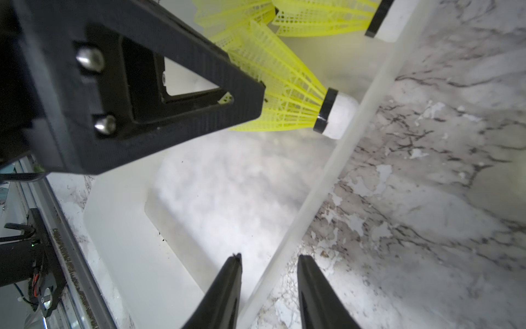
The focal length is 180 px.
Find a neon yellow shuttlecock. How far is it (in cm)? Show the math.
Location: (304, 17)
Opposite edges: (274, 18), (372, 18)
Apparent span = 372 − 274 = 98 px
Physical span ≈ 5.8 cm
Depth = focal length × physical span ÷ apparent span = 180 × 5.8 ÷ 98 = 10.7 cm
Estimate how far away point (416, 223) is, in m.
0.106
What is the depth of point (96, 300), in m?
0.254
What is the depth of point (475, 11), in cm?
10.2
